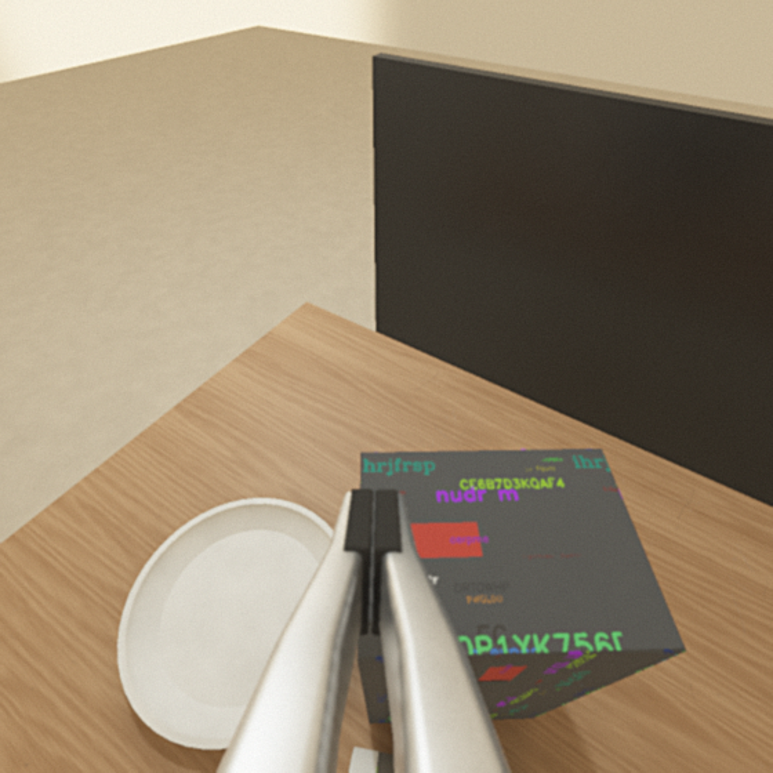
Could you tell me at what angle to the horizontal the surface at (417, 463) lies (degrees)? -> 0
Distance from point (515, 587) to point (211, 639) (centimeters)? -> 26.7
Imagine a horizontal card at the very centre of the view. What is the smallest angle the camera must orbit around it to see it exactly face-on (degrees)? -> 42
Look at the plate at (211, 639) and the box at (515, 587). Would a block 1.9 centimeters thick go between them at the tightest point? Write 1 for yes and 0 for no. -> 0
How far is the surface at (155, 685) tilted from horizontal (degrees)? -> 36
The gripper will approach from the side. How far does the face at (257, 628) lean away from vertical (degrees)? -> 90
